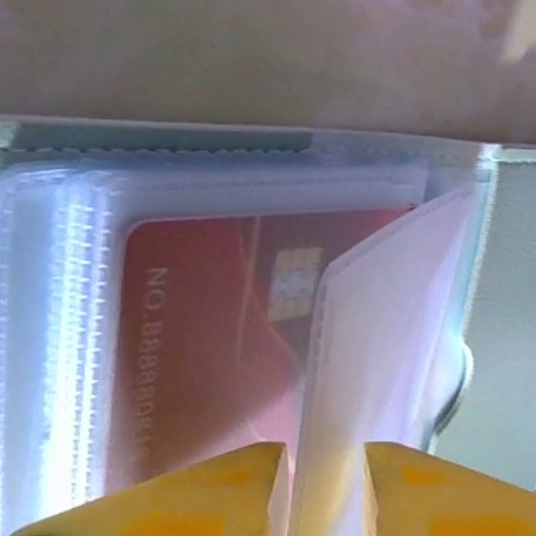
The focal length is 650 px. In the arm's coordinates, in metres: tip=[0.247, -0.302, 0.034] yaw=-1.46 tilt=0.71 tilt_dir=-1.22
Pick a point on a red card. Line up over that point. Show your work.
Red card: pixel (201, 331)
Going straight down, the gripper lands at: (317, 428)
Gap right in the picture ≈ -0.015 m
Gap up in the picture ≈ 0.019 m
Picture right, in the arm's axes = (cos(yaw), sin(yaw)) = (cos(-1.46), sin(-1.46)) = (0.111, -0.994)
Picture up, in the arm's axes = (-sin(yaw), cos(yaw)) = (0.994, 0.111)
Move = gap right * picture right + gap up * picture up = -0.015 * (0.111, -0.994) + 0.019 * (0.994, 0.111) = (0.017, 0.017) m
New position = tip + move = (0.247, -0.302) + (0.017, 0.017) = (0.264, -0.285) m
Length of the move = sqrt(0.017^2 + 0.017^2) = 0.024 m
Lined up to begin with (within 0.02 m)? 0.024 >= 0.02, so no
